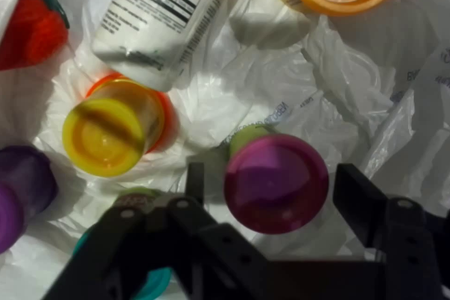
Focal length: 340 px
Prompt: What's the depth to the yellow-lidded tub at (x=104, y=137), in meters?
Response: About 0.155m.

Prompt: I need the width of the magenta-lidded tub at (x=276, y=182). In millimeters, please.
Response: 51mm or so.

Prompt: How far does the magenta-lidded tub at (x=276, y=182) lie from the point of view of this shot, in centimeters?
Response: Around 16.8cm.

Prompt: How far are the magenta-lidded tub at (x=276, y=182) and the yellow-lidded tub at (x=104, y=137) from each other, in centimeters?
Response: ~8.5cm

